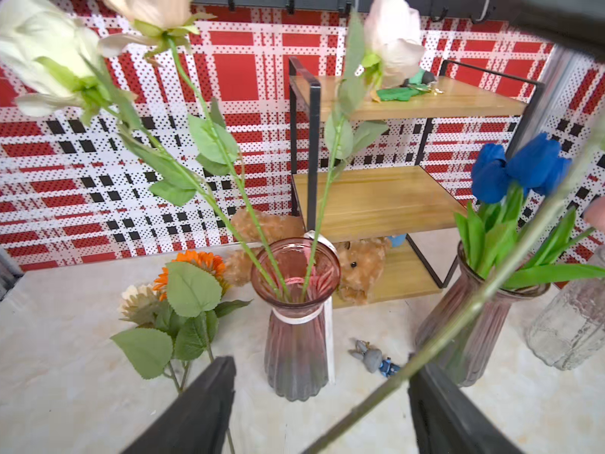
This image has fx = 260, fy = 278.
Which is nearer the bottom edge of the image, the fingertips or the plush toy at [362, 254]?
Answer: the fingertips
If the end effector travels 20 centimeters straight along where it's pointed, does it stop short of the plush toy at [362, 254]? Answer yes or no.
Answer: yes
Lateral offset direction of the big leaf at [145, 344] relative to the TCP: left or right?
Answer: left
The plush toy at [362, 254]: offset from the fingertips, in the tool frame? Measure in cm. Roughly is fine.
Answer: 8 right, 17 down, 33 forward
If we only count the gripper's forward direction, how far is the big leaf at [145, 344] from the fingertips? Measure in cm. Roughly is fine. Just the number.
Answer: 21
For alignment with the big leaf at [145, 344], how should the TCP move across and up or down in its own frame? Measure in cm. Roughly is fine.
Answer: 27 left, 25 down
